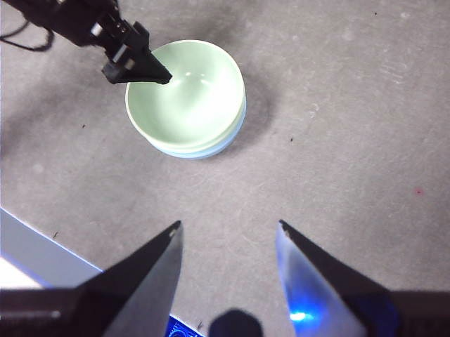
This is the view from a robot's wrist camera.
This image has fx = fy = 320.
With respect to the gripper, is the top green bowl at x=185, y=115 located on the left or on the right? Confirmed: left.
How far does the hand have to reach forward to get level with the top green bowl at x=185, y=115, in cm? That'd be 31.1 cm.
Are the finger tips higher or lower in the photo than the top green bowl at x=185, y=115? In the photo, the finger tips appear lower than the top green bowl at x=185, y=115.
